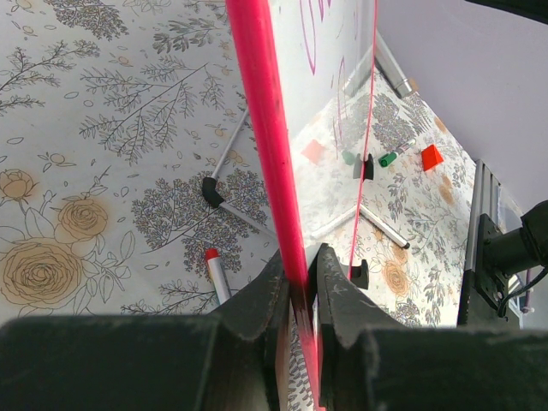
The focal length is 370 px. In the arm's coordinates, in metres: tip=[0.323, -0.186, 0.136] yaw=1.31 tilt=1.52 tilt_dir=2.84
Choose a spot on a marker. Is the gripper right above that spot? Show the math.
Marker: at (211, 254)
Where the gripper would land: (180, 335)
Gap right in the picture ≈ 0.008 m
Gap up in the picture ≈ 0.059 m
Picture right, in the arm's axes = (cos(yaw), sin(yaw)) = (cos(1.31), sin(1.31)) = (0.258, 0.966)
Picture up, in the arm's axes = (-sin(yaw), cos(yaw)) = (-0.966, 0.258)
Move = gap right × picture right + gap up × picture up = 0.008 × (0.258, 0.966) + 0.059 × (-0.966, 0.258) = (-0.055, 0.023) m
New position = tip + move = (0.323, -0.186) + (-0.055, 0.023) = (0.268, -0.163) m
Distance to move = √((-0.055)² + 0.023²) = 0.060 m
Lined up (within 0.02 m)? 0.060 ≥ 0.02, so no
